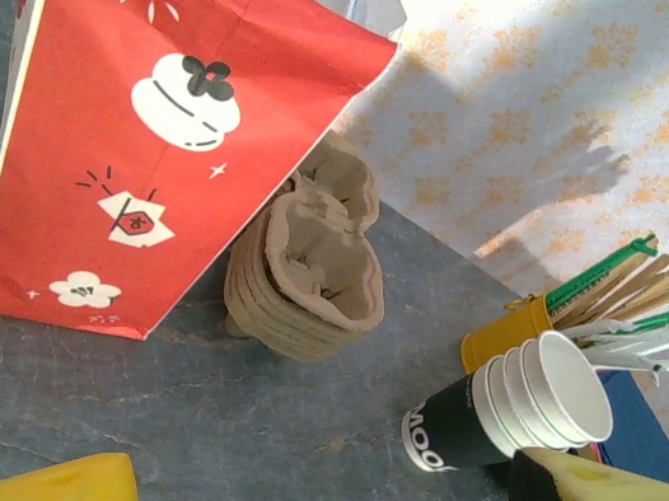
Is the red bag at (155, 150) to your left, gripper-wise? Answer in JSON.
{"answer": true}
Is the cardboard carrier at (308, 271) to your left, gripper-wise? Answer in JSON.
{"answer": true}
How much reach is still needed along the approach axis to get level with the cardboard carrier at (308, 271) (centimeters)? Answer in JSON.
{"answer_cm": 30.9}
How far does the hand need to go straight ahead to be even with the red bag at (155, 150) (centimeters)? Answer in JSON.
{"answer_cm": 14.0}
